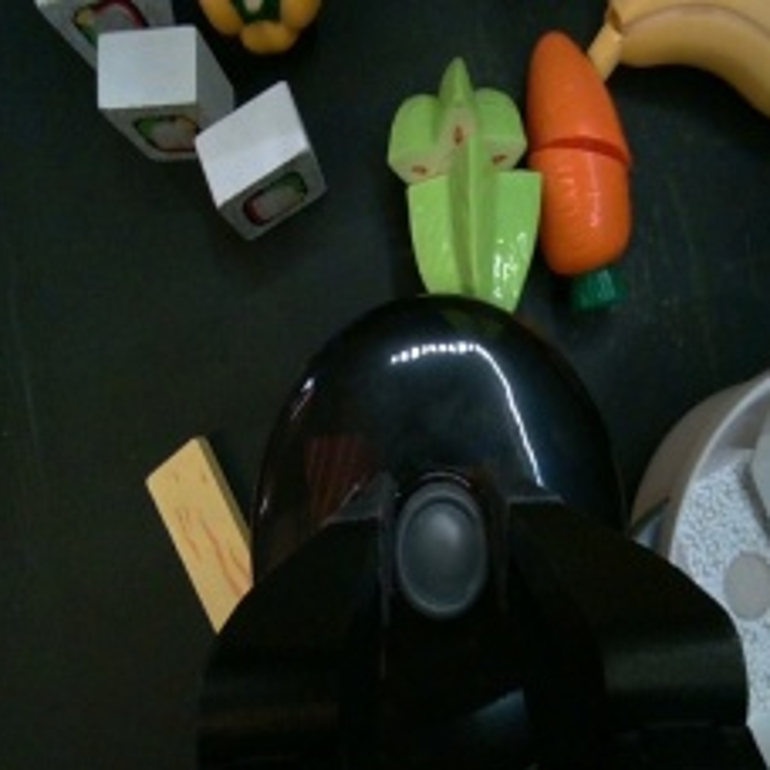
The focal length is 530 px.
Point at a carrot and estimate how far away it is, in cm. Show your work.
Pixel: (575, 136)
Edge pixels: (528, 159), (625, 145)
Size in pixels = √((625 − 528)² + (159 − 145)²) = 98 px
Physical size ≈ 3.7 cm
Depth = focal length × physical size ÷ size in pixels = 530 × 3.7 ÷ 98 = 20.0 cm
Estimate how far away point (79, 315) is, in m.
0.24
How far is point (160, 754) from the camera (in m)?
0.23
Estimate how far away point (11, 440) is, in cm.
23.7
